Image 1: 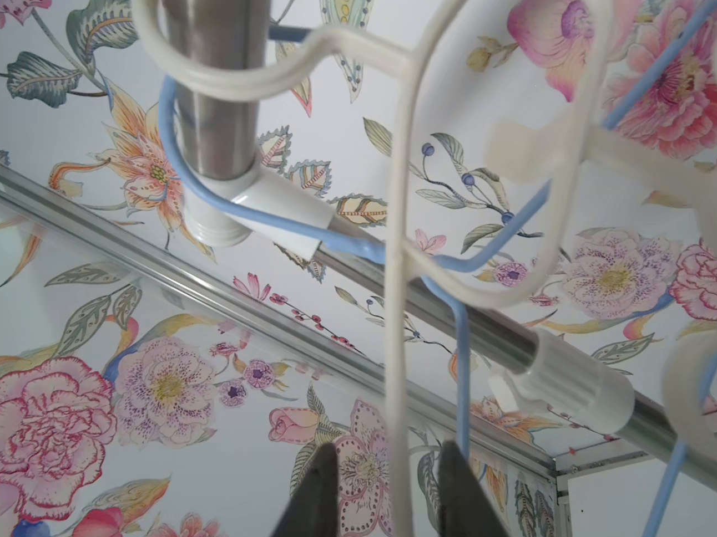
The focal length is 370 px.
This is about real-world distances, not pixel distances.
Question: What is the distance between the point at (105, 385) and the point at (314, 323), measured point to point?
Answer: 25.9 centimeters.

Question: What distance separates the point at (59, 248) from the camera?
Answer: 53.5 centimeters.

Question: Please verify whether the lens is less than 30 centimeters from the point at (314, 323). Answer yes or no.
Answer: No.

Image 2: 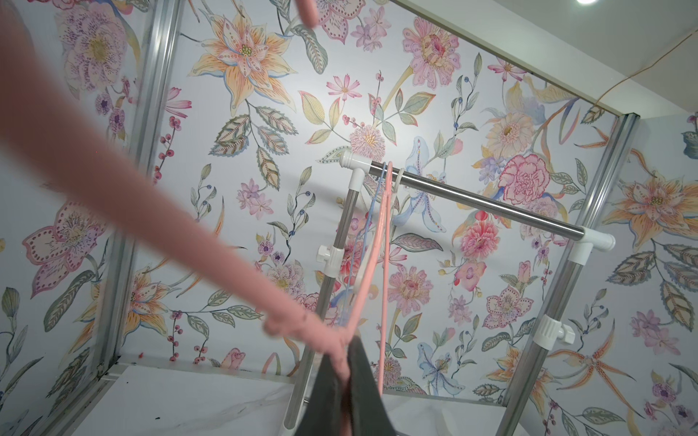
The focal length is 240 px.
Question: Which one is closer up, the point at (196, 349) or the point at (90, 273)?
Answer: The point at (90, 273).

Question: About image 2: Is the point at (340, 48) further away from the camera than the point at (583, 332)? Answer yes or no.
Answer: No.

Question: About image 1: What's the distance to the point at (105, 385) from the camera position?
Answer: 48.0 centimeters.

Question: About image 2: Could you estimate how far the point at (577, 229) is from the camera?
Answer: 40.6 centimeters.

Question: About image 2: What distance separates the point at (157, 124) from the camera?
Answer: 51.8 centimeters.

